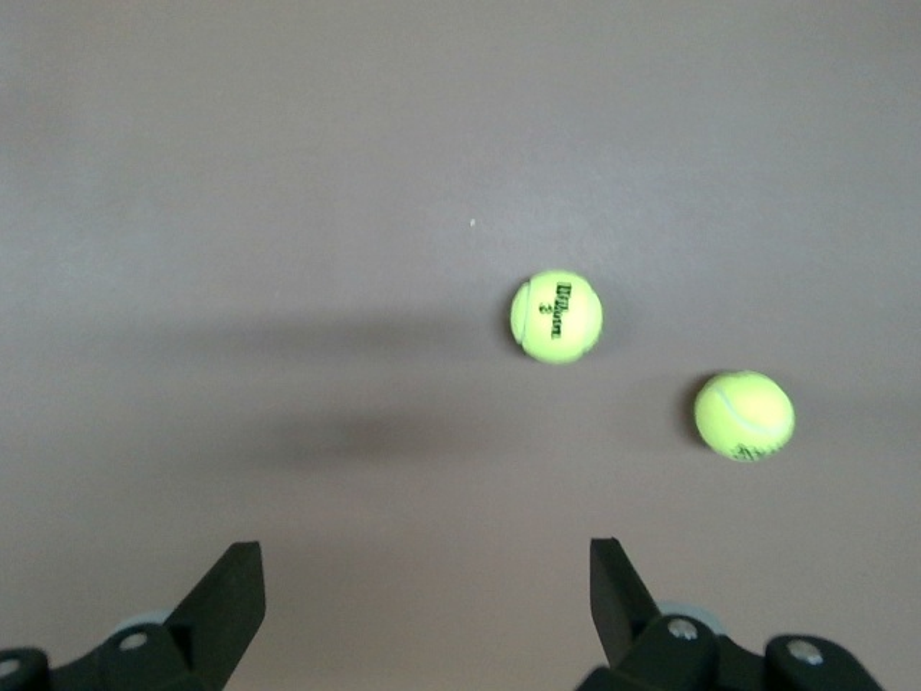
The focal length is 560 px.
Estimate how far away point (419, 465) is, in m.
0.474
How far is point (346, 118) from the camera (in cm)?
44.1
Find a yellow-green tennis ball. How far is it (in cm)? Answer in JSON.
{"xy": [743, 413], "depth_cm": 41.2}
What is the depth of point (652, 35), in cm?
42.9
